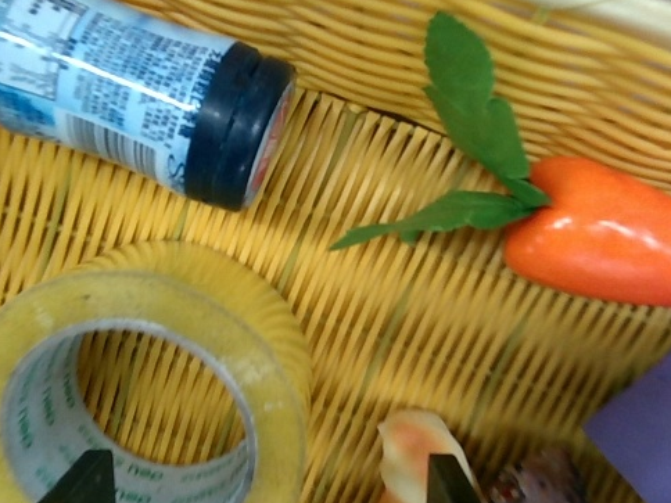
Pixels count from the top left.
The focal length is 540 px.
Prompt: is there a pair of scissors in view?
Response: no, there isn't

Prompt: Give me the range from the camera to the jar seen at (126, 83). Answer in mm. Roughly is fine. Return JSON.
Response: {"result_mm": 140}

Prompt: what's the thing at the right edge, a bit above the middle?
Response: it's a shiny orange carrot, probably fake, with green leaves.

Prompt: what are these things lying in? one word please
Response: basket

Prompt: Say the depth of the tape seen at (126, 421). Answer in mm. Roughly is fine. Return JSON.
Response: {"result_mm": 214}

